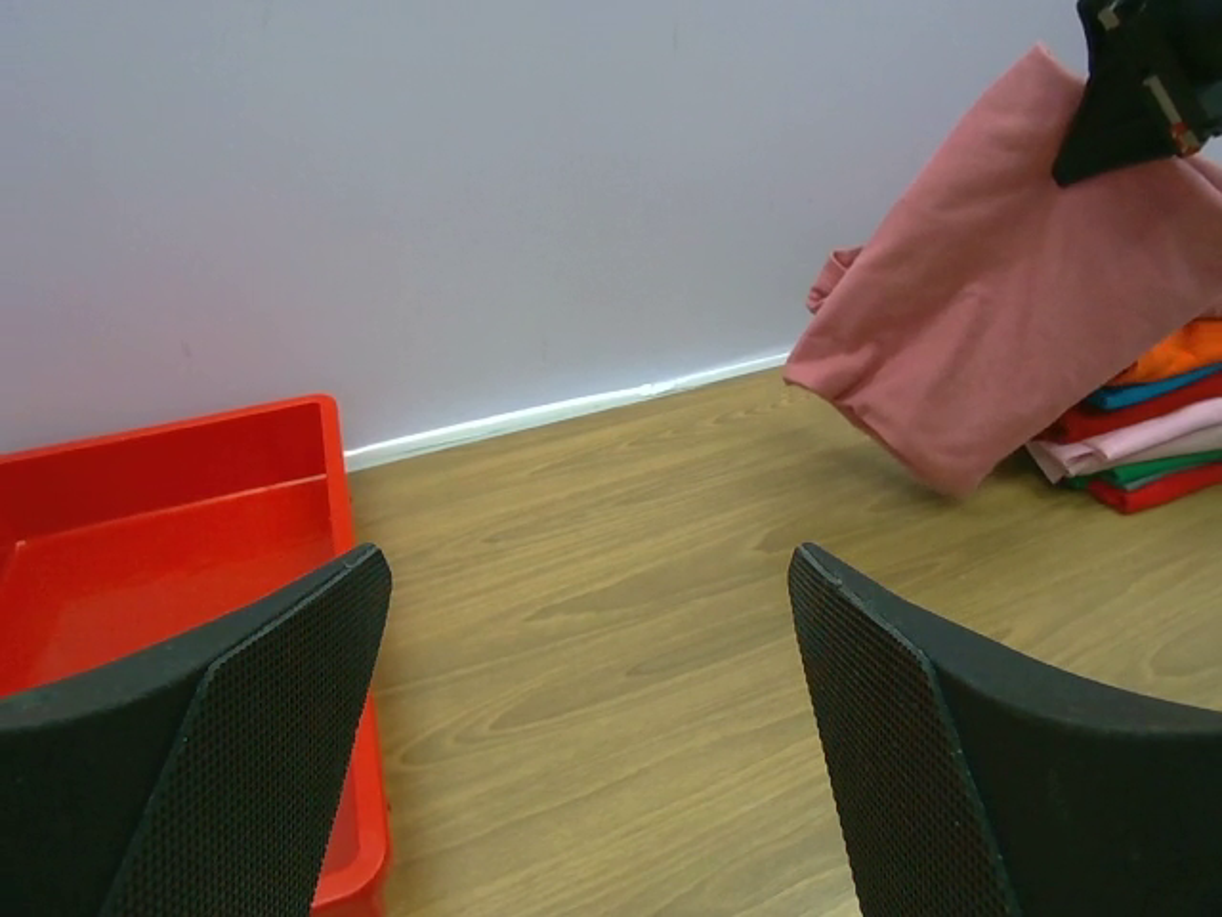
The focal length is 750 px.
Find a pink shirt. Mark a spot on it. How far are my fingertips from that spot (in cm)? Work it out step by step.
Where the fingertips would meet: pixel (583, 562), depth ≈ 14.9 cm
Pink shirt: pixel (1003, 291), depth ≈ 51.8 cm
Ahead = object depth - fingertip depth = 51.8 - 14.9 = 36.9 cm
Right of the fingertips ≈ 27.7 cm
Down from the fingertips ≈ -14.2 cm
Distance = √(ahead² + right² + down²) = √(36.9² + 27.7² + (-14.2)²) = 48.3 cm
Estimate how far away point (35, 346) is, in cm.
57.2
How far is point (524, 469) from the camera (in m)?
0.684
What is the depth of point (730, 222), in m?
0.730
